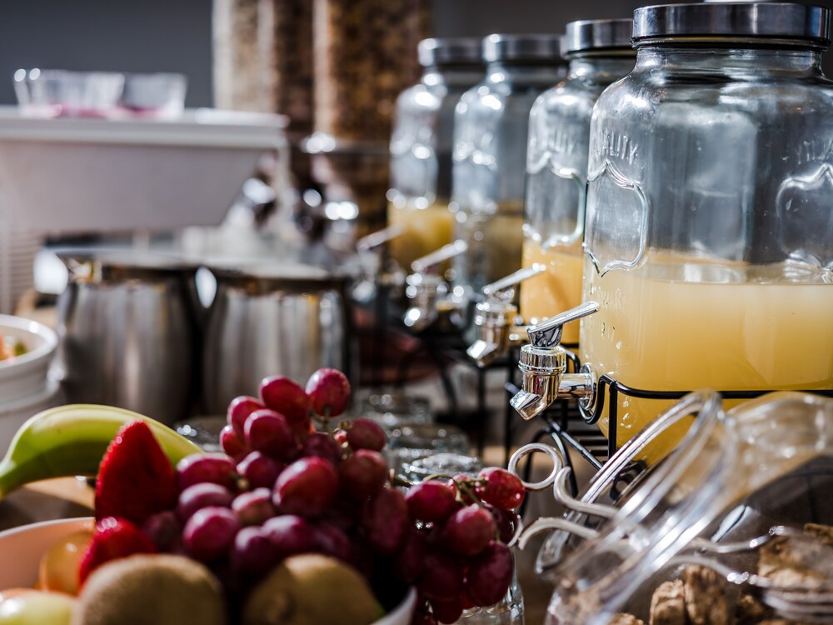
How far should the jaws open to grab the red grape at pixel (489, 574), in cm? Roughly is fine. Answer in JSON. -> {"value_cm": 2}
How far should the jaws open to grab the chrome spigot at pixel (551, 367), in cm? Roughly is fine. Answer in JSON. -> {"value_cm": 4}
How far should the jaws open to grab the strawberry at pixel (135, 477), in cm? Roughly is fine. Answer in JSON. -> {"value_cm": 4}
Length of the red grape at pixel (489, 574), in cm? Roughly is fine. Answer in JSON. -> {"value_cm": 3}
